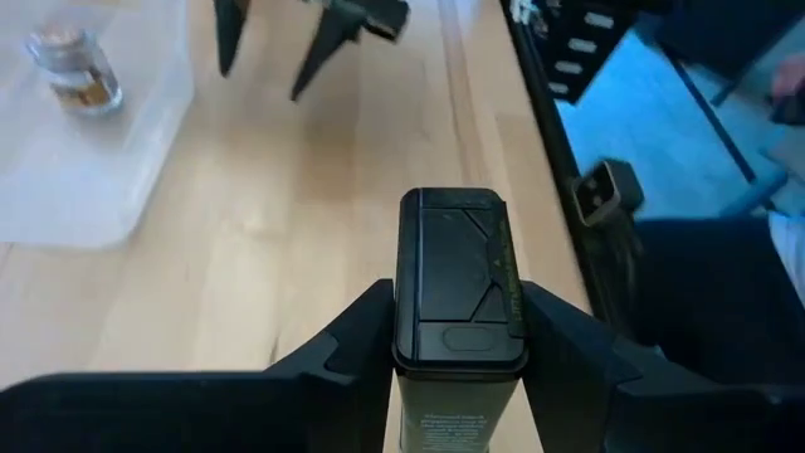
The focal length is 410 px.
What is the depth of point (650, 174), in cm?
176.0
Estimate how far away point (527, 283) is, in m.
0.102
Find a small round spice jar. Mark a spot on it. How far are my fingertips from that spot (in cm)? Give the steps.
Where the fingertips would meet: pixel (443, 301), depth ≈ 11.0 cm
Small round spice jar: pixel (63, 45), depth ≈ 27.2 cm
Ahead = object depth - fingertip depth = 27.2 - 11.0 = 16.2 cm
Right of the fingertips ≈ -24.2 cm
Down from the fingertips ≈ -14.4 cm
Straight-line distance = √(ahead² + right² + down²) = √(16.2² + (-24.2)² + (-14.4)²) = 32.5 cm
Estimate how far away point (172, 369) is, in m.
0.236
